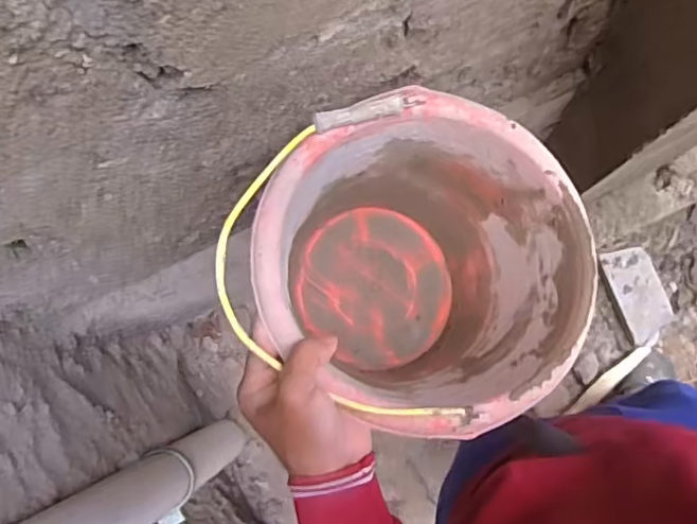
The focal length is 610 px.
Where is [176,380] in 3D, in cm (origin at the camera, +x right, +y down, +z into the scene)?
(-33.4, 22.9, 118.5)

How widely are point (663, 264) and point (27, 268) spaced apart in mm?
1319

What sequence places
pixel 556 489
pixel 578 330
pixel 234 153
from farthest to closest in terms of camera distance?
pixel 234 153
pixel 578 330
pixel 556 489

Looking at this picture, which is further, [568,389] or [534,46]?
[568,389]

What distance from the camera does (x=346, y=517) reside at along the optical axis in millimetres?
415

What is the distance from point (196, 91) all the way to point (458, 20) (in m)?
0.23

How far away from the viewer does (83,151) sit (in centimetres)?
45.1

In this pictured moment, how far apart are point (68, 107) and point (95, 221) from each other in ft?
0.69

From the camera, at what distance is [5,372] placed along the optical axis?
2.311ft

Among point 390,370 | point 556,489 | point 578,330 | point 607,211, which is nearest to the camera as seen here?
point 556,489

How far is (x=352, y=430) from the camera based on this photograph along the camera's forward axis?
434 millimetres

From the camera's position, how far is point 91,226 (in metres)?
0.59

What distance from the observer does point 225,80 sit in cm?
43.7

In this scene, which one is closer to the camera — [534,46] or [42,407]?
[534,46]

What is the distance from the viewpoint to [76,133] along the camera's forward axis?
422 mm

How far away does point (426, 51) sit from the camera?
0.56 meters

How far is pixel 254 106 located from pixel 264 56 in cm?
8.0

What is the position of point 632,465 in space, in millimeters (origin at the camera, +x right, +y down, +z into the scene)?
(182, 130, 390)

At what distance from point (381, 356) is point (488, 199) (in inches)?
8.02

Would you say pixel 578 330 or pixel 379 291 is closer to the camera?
pixel 578 330

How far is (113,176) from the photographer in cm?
50.7

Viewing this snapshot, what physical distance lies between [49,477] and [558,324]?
22.70 inches

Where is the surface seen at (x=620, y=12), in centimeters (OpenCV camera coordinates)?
(29.5, -27.1, 66.2)
